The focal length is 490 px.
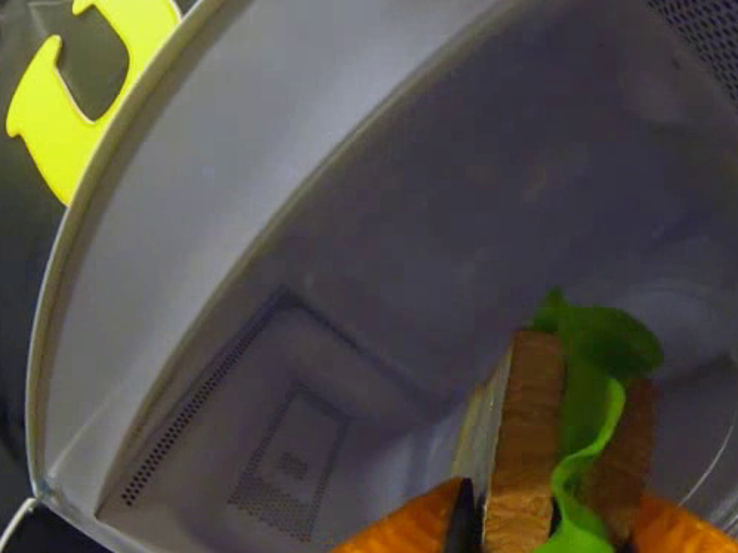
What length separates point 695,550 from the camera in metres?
0.070

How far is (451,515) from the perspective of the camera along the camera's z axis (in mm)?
106

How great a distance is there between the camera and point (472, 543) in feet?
0.321

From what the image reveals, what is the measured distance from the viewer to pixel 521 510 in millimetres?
94

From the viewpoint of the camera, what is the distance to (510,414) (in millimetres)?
108
